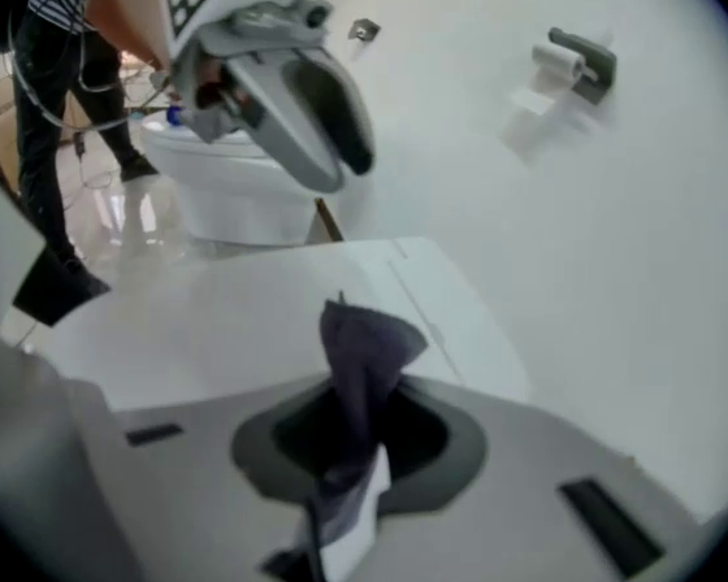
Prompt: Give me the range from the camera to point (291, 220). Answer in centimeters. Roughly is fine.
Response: Roughly 75 centimeters.

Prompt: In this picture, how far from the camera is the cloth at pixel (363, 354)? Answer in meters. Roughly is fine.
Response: Its depth is about 0.10 meters.

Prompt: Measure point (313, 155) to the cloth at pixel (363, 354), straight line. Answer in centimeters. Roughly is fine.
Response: The distance is about 11 centimeters.

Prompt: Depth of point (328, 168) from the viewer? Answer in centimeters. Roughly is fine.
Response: Looks like 10 centimeters.

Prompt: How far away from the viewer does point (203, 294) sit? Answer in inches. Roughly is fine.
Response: I'd say 6 inches.

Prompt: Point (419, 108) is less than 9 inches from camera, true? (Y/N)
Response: N

